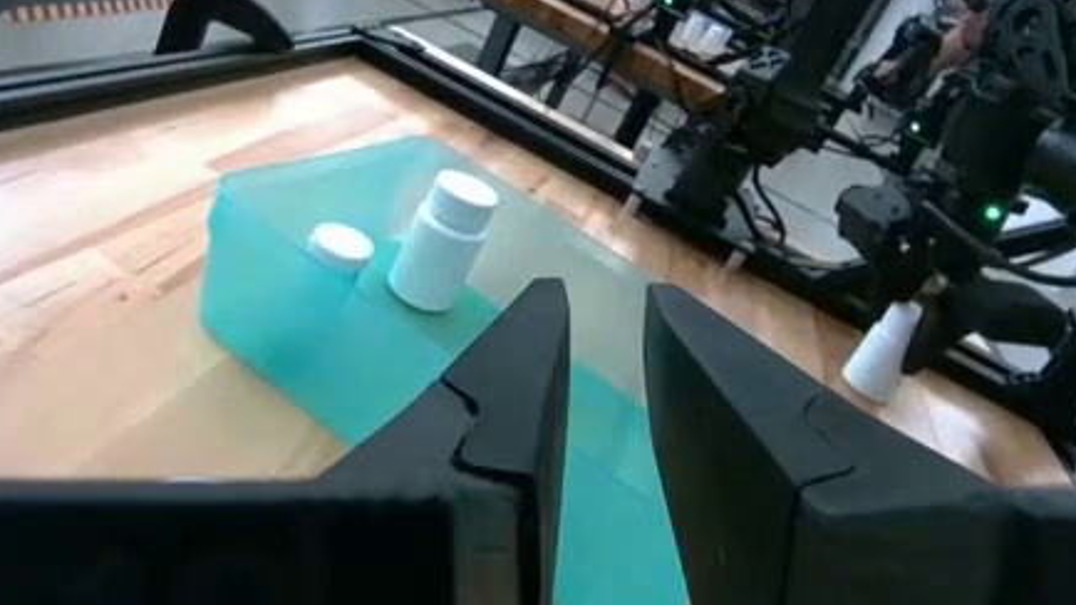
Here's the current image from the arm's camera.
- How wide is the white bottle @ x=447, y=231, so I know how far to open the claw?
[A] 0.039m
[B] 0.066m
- A
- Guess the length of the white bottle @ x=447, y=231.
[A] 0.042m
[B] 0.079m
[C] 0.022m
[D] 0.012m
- B
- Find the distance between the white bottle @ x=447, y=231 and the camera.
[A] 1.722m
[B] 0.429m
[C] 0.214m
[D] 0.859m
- B
